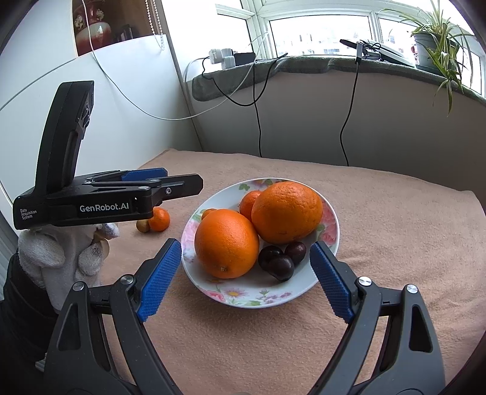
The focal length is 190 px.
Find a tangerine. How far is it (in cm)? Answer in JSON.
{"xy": [227, 242], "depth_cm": 15.4}
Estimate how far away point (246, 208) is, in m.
0.223
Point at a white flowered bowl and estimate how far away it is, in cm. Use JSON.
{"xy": [255, 290], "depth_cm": 15.7}
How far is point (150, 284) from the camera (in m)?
0.071
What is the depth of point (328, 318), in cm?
12.8
